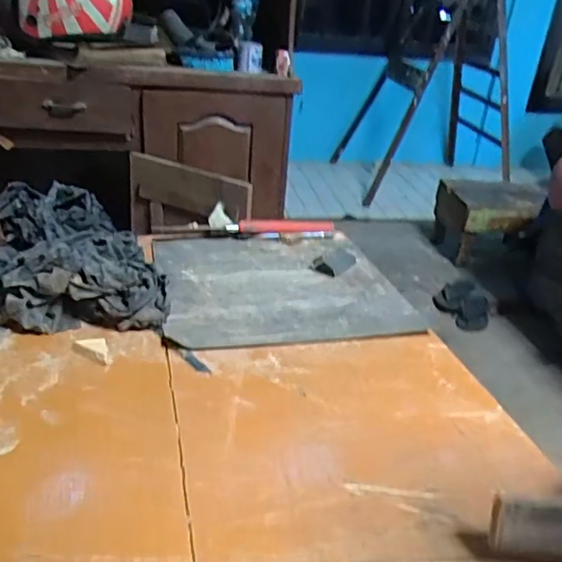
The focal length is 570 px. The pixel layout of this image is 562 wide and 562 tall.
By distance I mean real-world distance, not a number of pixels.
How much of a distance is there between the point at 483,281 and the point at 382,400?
2.112 meters

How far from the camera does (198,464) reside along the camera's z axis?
36.1 cm

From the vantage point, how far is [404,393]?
447 millimetres

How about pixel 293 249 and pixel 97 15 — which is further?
pixel 97 15

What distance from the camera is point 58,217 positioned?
0.554 metres

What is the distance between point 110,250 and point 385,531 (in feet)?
0.996

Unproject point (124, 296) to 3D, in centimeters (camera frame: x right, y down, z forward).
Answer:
(-13.2, 1.3, 47.9)

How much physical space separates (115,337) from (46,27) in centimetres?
93.2

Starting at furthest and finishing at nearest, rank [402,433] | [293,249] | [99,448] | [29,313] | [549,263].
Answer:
[549,263] > [293,249] > [29,313] > [402,433] > [99,448]

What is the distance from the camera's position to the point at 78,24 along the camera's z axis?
1146 mm

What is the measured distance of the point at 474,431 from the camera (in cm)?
41.5

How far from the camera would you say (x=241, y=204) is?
118.8 centimetres

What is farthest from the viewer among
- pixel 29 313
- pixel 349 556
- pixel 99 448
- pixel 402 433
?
pixel 29 313

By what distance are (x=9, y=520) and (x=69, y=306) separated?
0.668 ft

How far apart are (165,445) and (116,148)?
3.191 feet

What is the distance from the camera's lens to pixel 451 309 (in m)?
2.248

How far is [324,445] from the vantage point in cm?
38.7

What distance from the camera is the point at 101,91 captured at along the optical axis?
3.744 feet

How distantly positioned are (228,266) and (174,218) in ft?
2.213

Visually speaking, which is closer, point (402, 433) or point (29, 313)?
point (402, 433)

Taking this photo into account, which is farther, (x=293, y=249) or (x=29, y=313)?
(x=293, y=249)

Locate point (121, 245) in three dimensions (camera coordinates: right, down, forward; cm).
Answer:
(-13.7, -3.0, 48.6)

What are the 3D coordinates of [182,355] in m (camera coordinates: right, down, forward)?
(-0.080, 0.060, 0.461)
